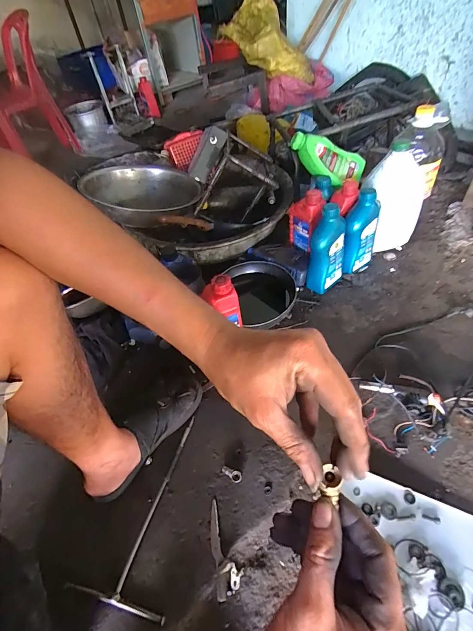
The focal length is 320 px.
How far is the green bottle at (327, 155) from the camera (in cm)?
95.4
